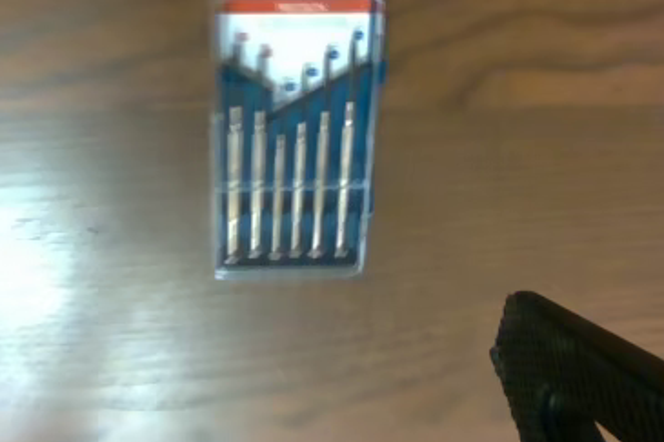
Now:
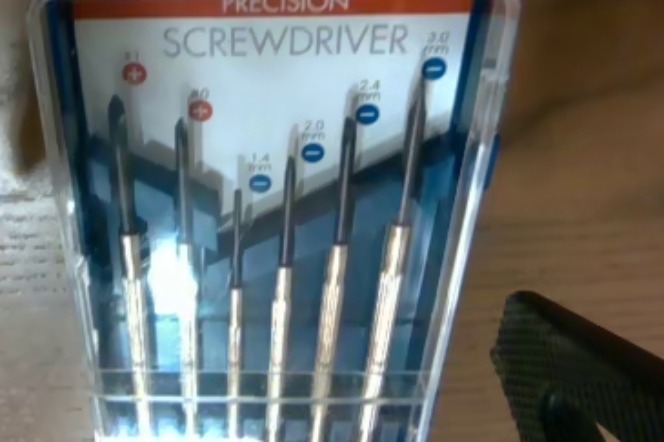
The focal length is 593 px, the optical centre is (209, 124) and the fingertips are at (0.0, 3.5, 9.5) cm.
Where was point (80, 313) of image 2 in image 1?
[214, 142]
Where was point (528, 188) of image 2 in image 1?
[401, 92]
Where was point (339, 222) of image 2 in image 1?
[324, 103]
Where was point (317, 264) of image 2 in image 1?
[316, 121]
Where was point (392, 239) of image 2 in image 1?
[347, 109]
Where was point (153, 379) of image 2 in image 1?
[243, 180]
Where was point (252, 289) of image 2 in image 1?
[288, 134]
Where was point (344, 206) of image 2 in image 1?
[326, 95]
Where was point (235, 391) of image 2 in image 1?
[278, 185]
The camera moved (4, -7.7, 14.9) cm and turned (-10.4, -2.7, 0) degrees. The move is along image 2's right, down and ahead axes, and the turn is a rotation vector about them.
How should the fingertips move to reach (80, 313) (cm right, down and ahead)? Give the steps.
In image 1: (214, 142)
Lens distortion: small
Without the rotation = (214, 142) rotated by (10.4, 2.7, 0) degrees = (242, 34)
Disparity in y = 34 − 313 = -279 px
Pixels from centre = 34 − 124 = -90 px
Depth = (focal length × move down − pixels from centre × move ahead) ÷ disparity = (593 × (-7.7) − (-90) × 14.9) ÷ (-279) = (-4566.1 − (-1341)) ÷ (-279) = -3225.1 ÷ (-279) = 11.6 cm
Right of the camera = (x − centre x) × depth ÷ focal length = (80 − 209) × 11.6 ÷ 593 = -2.5 cm
Down from the camera = (y − centre y) × depth ÷ focal length = (313 − 124) × 11.6 ÷ 593 = 3.7 cm
Offset = (right, down, depth) − fingertips = (-2.5, 3.7, 11.6) − (0.0, 3.5, 9.5) = (-2.5, 0.2, 2.1) cm
Between the fingers? no
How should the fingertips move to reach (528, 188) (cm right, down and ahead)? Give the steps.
In image 1: (401, 92)
Lens distortion: small
Without the rotation = (401, 92) rotated by (10.4, 2.7, 0) degrees = (438, -20)
Disparity in y = -20 − 188 = -208 px
Pixels from centre = -20 − 124 = -144 px
Depth = (focal length × move down − pixels from centre × move ahead) ÷ disparity = (593 × (-7.7) − (-144) × 14.9) ÷ (-208) = (-4566.1 − (-2145.6)) ÷ (-208) = -2420.5 ÷ (-208) = 11.6 cm
Right of the camera = (x − centre x) × depth ÷ focal length = (528 − 209) × 11.6 ÷ 593 = 6.2 cm
Down from the camera = (y − centre y) × depth ÷ focal length = (188 − 124) × 11.6 ÷ 593 = 1.3 cm
Offset = (right, down, depth) − fingertips = (6.2, 1.3, 11.6) − (0.0, 3.5, 9.5) = (6.2, -2.2, 2.1) cm
Between the fingers? no
